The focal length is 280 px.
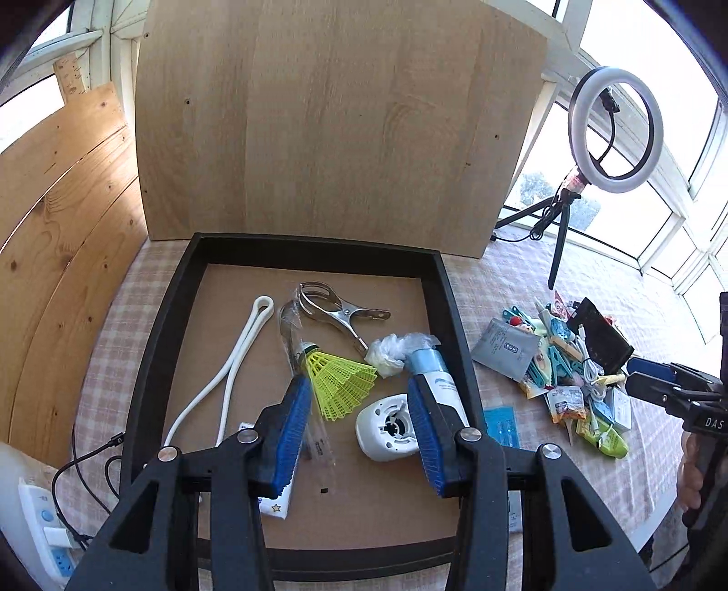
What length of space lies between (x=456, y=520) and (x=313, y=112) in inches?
18.67

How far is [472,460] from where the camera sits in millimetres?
65

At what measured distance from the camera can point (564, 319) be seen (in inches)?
15.35

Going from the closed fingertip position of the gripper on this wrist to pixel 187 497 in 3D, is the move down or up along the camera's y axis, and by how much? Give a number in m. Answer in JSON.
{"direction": "down", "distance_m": 0.020}

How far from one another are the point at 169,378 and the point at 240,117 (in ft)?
1.017

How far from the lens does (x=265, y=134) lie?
28.1 centimetres

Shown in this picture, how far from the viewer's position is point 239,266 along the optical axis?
1.124ft

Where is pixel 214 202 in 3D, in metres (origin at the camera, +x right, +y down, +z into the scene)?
(-0.200, -0.147, 0.328)

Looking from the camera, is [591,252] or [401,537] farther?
[591,252]

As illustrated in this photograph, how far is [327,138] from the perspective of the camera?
0.297 m

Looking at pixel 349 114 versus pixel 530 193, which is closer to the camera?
pixel 349 114

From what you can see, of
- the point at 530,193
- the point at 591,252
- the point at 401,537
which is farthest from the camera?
the point at 591,252

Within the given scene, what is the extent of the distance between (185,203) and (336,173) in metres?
0.219

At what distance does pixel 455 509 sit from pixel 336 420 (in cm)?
15.4

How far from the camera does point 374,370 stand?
0.248m

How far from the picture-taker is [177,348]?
0.253m

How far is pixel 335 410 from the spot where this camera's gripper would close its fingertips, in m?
0.110

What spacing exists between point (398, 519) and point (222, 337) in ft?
0.853

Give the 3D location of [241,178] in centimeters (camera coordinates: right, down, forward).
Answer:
(-15.5, -17.0, 31.4)

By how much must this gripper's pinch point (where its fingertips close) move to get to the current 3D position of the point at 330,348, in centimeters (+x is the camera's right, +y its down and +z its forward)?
(-3.1, 0.9, 16.7)

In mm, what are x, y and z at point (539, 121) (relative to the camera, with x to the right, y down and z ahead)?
(309, -323, 325)

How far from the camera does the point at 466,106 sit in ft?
0.899

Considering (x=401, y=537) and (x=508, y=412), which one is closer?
(x=401, y=537)

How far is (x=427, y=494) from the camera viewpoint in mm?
220

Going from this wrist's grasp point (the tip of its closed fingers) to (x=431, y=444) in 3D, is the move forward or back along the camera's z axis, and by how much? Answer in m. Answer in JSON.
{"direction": "back", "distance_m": 0.053}

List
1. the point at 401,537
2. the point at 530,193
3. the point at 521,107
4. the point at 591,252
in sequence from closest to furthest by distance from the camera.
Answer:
the point at 401,537 → the point at 521,107 → the point at 530,193 → the point at 591,252

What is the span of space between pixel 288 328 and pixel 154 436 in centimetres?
17.9
